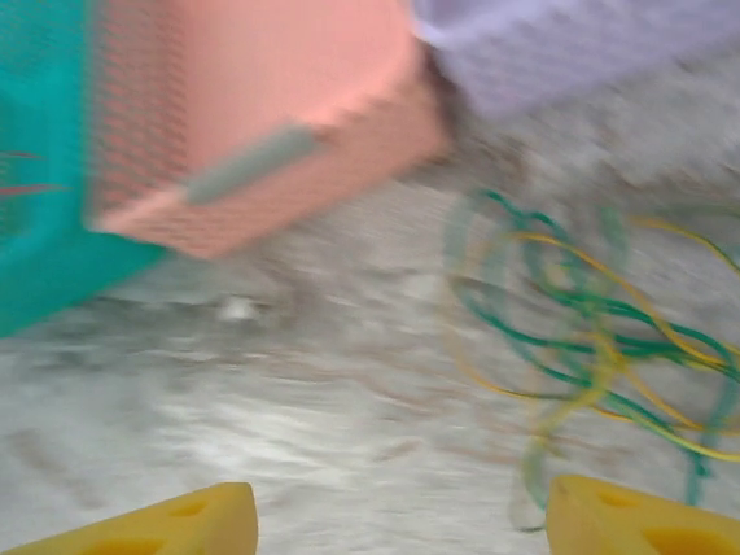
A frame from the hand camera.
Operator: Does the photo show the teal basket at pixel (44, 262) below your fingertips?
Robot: no
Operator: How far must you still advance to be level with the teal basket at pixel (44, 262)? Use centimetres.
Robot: 22.3 cm
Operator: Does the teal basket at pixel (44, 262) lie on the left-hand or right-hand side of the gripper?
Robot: left
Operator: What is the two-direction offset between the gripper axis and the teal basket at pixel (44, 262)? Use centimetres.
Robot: left 21.6 cm, then down 3.2 cm
